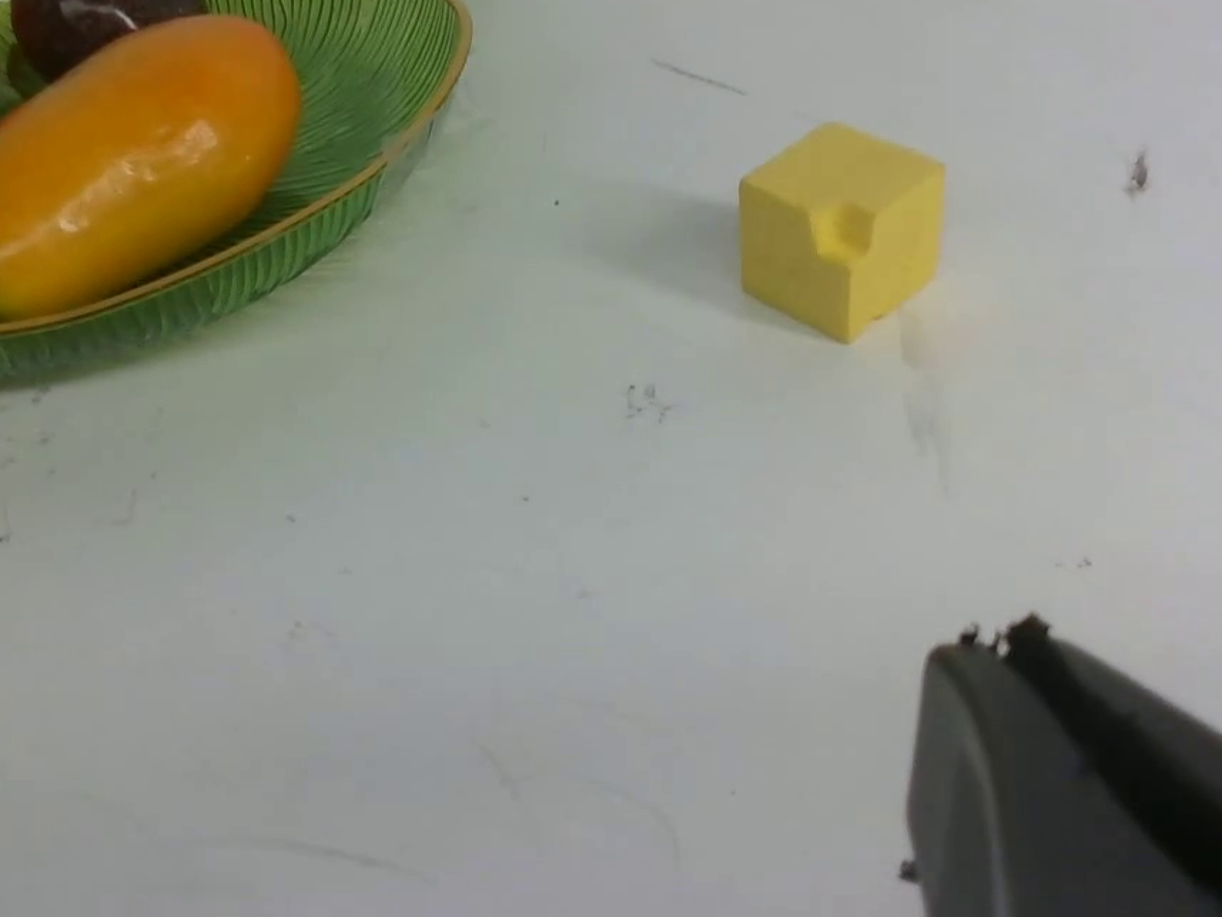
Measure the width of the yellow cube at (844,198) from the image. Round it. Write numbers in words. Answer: five centimetres
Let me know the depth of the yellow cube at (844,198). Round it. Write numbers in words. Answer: thirty centimetres
